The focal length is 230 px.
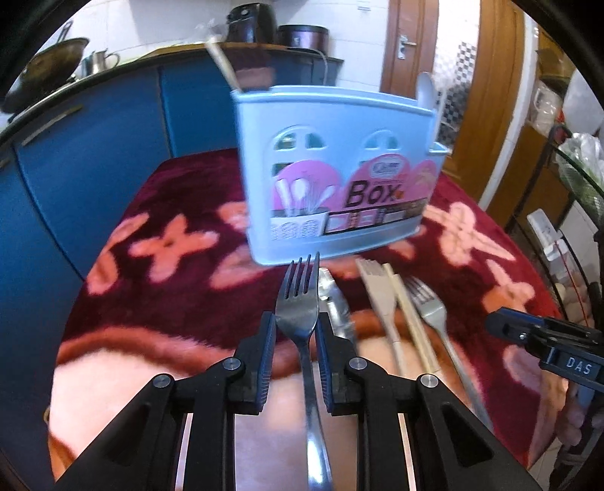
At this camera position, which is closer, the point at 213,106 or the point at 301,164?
the point at 301,164

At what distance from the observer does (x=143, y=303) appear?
0.160 meters

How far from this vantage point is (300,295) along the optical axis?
0.133 m

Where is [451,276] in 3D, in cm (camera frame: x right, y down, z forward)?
(15.0, 1.7, 19.2)

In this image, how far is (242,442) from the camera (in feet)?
0.328

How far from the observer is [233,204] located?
26.9 centimetres

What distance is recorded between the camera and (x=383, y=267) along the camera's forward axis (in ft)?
0.616

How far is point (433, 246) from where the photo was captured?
225mm

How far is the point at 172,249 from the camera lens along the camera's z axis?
0.211 meters

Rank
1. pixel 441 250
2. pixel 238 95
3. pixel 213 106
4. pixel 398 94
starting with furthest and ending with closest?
pixel 398 94, pixel 213 106, pixel 441 250, pixel 238 95

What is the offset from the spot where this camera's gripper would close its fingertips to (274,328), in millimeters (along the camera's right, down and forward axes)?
(-11, -1, -22)

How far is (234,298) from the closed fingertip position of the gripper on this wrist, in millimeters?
62

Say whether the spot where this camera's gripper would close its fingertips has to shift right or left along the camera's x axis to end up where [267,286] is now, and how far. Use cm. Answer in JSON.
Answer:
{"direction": "left", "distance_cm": 2.3}

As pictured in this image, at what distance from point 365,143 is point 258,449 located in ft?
0.661

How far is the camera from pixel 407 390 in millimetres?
66

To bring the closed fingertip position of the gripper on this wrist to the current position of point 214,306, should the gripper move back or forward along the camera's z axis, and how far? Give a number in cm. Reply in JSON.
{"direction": "forward", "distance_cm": 3.4}

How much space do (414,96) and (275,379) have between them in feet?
5.163

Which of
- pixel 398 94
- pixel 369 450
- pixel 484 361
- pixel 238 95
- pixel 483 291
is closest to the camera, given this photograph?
pixel 369 450

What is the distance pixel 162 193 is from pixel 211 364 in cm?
26.5

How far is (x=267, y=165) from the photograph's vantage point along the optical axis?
0.457ft

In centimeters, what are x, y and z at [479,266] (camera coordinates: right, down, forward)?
(20.5, 0.9, 20.2)

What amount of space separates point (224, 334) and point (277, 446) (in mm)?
83

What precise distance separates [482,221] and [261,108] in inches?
13.66

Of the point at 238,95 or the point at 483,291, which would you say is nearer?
the point at 238,95

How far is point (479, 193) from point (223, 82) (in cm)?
160.6

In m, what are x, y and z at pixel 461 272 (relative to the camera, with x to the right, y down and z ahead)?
(0.168, 0.014, 0.196)

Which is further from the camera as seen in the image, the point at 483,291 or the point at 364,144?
the point at 483,291
